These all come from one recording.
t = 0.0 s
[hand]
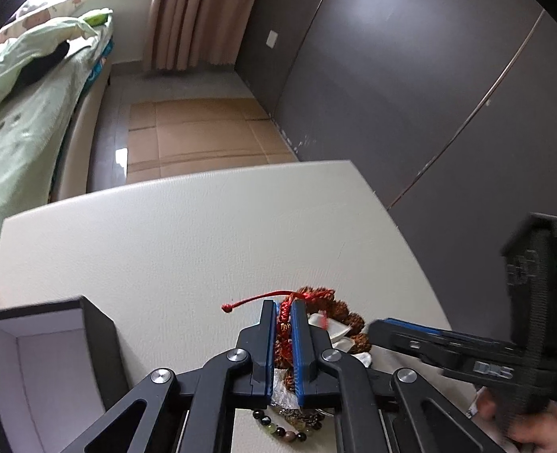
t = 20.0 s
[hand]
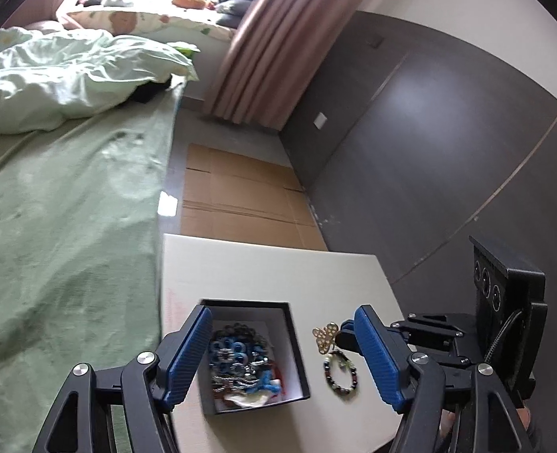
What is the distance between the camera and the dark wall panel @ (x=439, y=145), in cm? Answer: 71.2
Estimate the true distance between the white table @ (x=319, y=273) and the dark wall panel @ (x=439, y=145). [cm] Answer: 70.0
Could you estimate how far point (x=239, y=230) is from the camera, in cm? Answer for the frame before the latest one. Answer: 20.9
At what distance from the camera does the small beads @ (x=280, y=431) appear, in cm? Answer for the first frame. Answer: 12.3
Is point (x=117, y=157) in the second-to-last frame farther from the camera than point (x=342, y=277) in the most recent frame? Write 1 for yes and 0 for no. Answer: 1
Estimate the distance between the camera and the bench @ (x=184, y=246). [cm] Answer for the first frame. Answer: 18.6
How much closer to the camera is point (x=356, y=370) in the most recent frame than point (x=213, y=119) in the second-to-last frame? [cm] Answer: 71.3
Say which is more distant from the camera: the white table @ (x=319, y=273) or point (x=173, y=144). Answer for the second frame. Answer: point (x=173, y=144)
